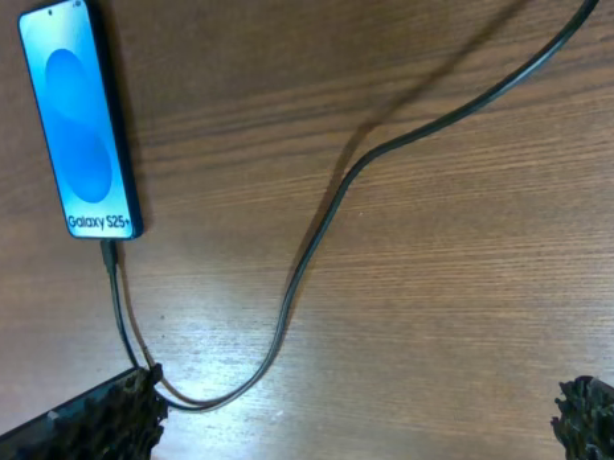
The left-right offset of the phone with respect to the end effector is 20.3 cm to the left.
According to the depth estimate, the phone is 28.5 cm from the camera.
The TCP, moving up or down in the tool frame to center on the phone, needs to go 6.9 cm up.
